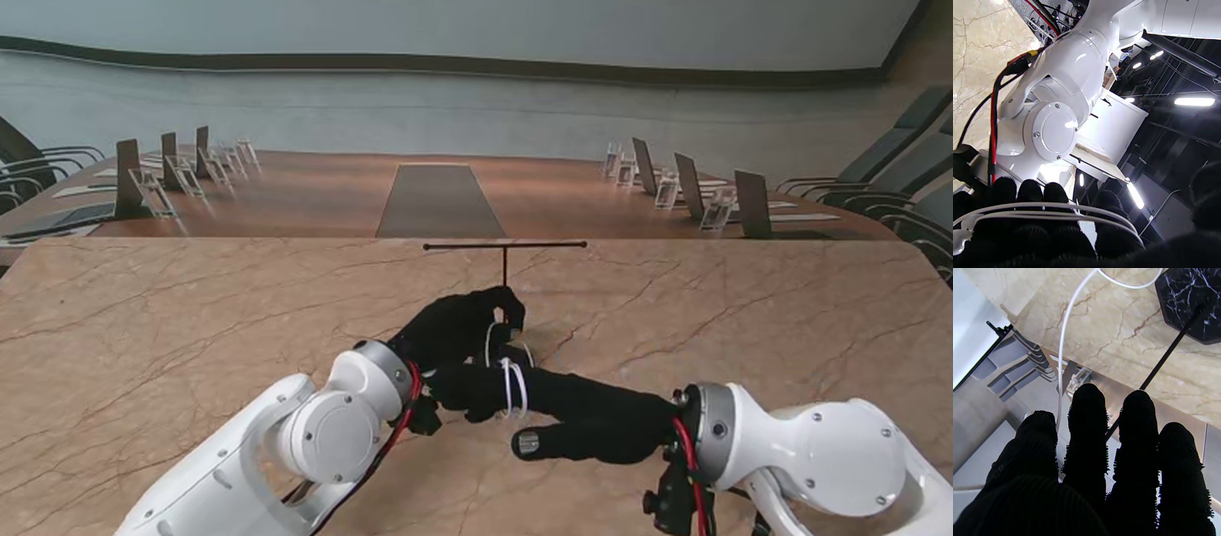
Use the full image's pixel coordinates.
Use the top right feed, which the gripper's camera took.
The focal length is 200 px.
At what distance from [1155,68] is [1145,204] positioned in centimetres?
418.4

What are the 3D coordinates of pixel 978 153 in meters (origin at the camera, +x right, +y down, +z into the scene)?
(-0.123, 0.023, 0.217)

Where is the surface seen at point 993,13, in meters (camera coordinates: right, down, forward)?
(-0.216, -0.276, 0.443)

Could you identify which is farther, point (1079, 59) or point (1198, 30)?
point (1198, 30)

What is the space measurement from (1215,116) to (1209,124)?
0.548ft

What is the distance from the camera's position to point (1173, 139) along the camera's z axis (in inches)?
167.42

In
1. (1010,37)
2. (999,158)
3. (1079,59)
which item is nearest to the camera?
(999,158)

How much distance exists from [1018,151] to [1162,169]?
4.19 meters

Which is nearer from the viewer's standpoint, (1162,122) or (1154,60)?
(1162,122)

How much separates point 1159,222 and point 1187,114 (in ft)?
7.19

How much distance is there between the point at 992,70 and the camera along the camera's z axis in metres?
0.58

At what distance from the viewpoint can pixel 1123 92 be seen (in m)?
6.72

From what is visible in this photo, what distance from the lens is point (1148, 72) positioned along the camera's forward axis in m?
6.40

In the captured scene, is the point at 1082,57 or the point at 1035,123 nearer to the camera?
the point at 1035,123

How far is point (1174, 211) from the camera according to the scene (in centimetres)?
314.2

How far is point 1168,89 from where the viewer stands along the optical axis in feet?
17.89

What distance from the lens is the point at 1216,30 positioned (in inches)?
15.34

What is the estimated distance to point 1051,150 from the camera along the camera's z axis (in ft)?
0.79

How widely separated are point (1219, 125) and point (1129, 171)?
2.16 meters

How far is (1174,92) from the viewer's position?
5124 mm

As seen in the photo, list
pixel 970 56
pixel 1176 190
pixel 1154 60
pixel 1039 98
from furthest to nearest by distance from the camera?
pixel 1154 60 > pixel 1176 190 > pixel 970 56 > pixel 1039 98

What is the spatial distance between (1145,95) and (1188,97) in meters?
2.51

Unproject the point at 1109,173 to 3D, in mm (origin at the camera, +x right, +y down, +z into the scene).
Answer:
(238, 422, 2230)
